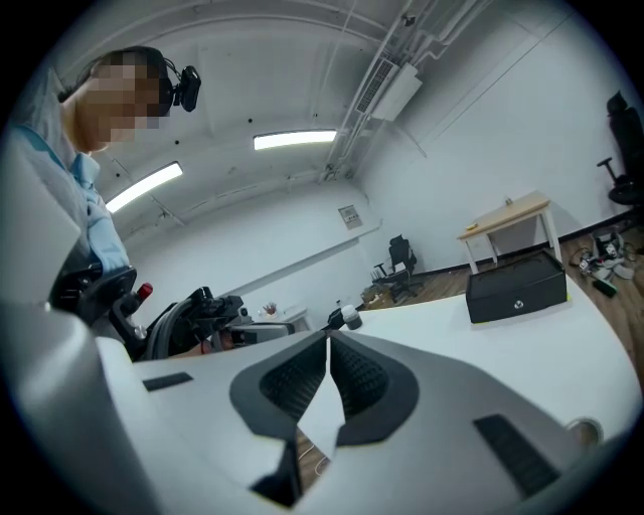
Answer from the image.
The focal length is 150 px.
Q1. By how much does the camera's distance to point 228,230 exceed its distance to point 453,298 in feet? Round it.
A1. 7

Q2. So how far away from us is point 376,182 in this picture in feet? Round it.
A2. 10

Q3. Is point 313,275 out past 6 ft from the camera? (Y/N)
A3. Y.

